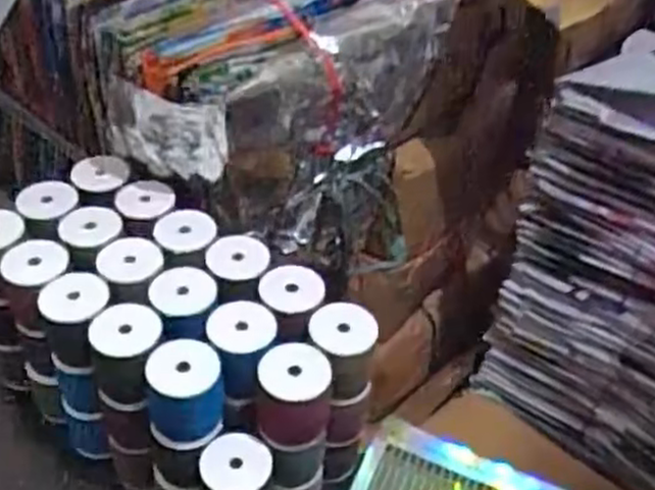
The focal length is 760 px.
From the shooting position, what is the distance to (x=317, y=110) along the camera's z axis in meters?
0.768

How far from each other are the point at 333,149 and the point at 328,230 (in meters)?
0.147

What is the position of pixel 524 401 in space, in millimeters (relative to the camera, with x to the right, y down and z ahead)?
(313, 249, 1202)

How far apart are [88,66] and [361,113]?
0.932 ft

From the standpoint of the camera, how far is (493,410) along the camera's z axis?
4.088ft

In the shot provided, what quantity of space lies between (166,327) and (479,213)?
2.923 feet

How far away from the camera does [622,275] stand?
1.026 metres

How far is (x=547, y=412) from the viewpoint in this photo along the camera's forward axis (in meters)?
1.179

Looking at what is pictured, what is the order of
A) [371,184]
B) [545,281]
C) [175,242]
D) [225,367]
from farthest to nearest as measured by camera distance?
[545,281] → [371,184] → [175,242] → [225,367]

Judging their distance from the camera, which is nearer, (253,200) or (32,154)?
(253,200)

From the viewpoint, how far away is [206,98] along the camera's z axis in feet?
2.191

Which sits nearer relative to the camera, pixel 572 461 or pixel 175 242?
pixel 175 242

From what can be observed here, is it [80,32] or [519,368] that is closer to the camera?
[80,32]

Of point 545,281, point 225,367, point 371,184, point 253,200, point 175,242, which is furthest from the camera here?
point 545,281

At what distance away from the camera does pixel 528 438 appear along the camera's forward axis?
1213mm

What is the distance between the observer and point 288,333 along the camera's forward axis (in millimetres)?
620

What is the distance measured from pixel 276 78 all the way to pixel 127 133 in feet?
0.518

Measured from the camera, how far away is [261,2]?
761 mm

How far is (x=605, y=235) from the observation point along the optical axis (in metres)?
1.021

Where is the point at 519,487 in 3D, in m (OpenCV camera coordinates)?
(0.184, 0.232, 0.722)

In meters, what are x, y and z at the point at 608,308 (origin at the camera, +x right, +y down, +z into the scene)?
(0.388, 0.087, 1.051)

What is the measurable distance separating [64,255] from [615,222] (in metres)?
0.697

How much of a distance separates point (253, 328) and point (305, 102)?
9.74 inches
